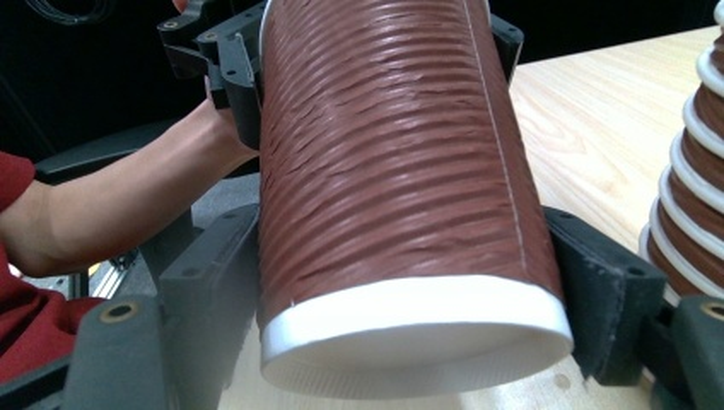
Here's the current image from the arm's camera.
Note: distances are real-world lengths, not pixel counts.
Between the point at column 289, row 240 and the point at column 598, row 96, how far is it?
40.2 cm
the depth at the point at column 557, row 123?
33.3 cm
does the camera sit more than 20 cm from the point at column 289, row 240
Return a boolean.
false
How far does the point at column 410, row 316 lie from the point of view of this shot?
5.4 cm
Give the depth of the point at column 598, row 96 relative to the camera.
36.2 cm
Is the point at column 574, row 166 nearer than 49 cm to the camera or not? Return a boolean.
true
